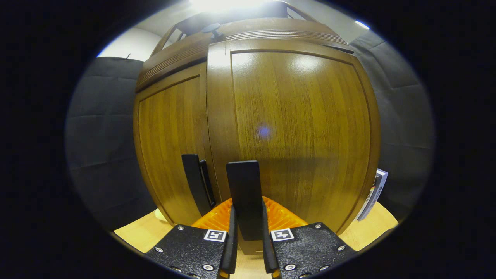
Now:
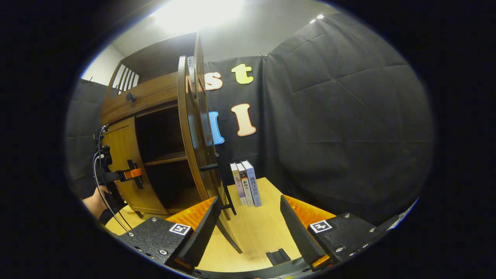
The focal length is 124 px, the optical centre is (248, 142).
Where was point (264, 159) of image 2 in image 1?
hidden
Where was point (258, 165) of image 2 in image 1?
hidden
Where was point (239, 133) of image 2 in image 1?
hidden
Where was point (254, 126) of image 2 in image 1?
hidden
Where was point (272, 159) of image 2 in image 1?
hidden
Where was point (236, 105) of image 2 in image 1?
hidden
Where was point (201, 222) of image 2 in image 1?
on the gripper
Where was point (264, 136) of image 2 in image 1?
hidden
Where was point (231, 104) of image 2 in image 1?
hidden
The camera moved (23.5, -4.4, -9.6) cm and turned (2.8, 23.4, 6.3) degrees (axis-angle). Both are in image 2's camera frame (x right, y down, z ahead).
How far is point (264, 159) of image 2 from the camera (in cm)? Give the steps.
In image 1: hidden, so can't triangulate
Estimated depth: about 113.4 cm
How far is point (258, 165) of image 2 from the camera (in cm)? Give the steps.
In image 1: hidden, so can't triangulate
Estimated depth: about 114.1 cm
